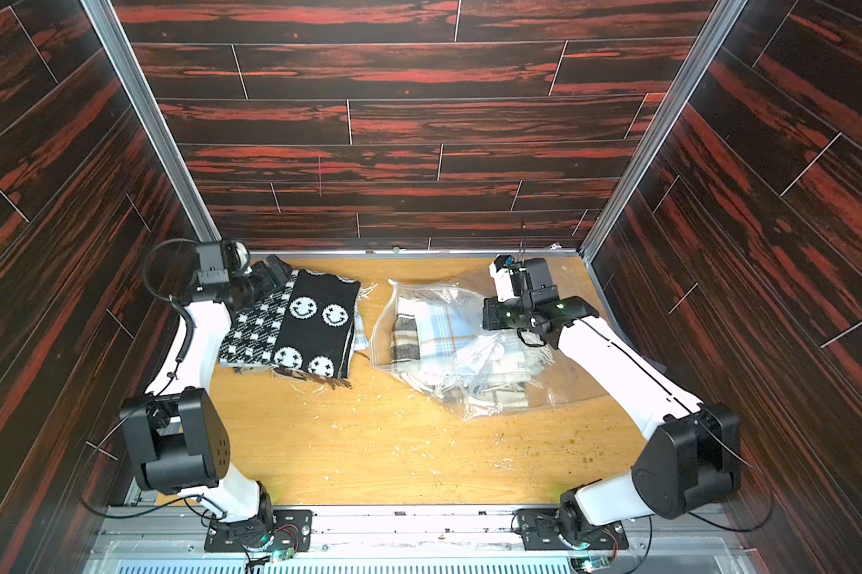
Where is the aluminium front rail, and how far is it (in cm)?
(695, 535), 74.8 cm
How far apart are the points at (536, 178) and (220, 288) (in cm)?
84.0
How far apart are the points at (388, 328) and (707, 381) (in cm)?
70.4
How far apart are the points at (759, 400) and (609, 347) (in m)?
0.414
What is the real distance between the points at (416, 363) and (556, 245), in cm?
61.9
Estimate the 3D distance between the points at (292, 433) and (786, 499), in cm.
91.9
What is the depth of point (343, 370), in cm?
92.0
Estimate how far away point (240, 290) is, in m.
0.679
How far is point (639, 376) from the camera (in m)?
0.486
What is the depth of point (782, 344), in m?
0.649
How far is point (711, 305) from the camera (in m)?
0.785
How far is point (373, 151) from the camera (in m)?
0.962
